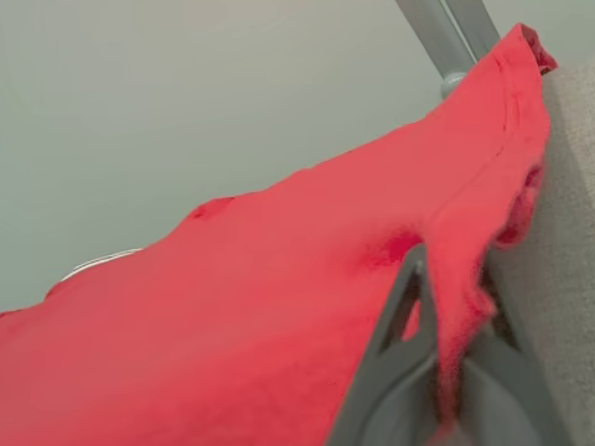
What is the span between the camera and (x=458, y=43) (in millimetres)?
553

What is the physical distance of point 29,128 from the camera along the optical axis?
2.252ft

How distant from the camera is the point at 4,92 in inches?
26.04

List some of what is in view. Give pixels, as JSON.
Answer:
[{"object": "cloth", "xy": [190, 387]}]

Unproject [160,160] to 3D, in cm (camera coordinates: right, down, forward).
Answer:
(-14.2, -6.7, 69.2)

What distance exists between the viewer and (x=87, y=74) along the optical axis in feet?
2.076

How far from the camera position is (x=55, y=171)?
721 millimetres

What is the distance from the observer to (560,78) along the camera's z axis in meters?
0.257

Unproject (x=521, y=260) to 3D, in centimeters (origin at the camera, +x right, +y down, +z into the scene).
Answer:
(7.2, 1.3, 18.7)

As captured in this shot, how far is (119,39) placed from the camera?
60.1 centimetres

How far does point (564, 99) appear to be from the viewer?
0.792 feet
